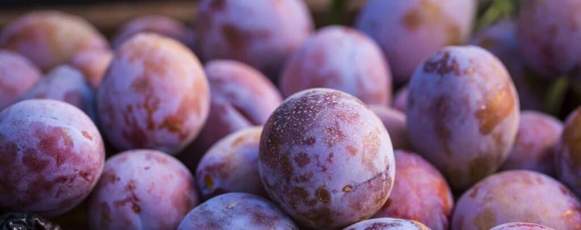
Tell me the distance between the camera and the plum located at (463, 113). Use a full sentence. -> The camera depth at the plum located at (463, 113) is 28.1 cm.
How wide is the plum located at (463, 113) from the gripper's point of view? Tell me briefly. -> The plum located at (463, 113) has a width of 3.8 cm.
